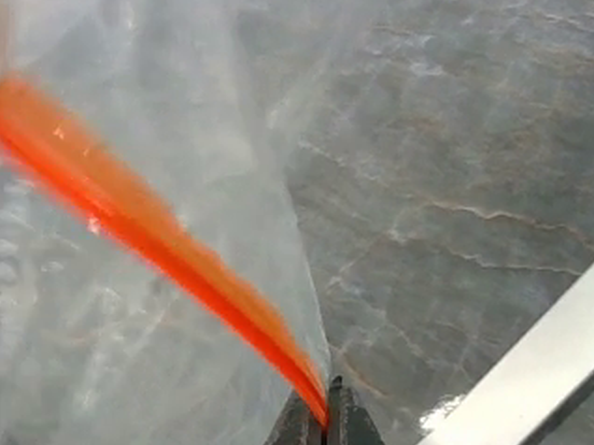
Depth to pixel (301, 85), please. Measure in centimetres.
Approx. 39cm
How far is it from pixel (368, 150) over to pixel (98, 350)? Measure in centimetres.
Approx. 18cm
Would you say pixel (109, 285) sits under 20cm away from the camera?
No
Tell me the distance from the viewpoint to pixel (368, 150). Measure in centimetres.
Approx. 37cm
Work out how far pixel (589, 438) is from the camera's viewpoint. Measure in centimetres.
Approx. 29cm
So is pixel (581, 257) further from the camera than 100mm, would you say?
Yes
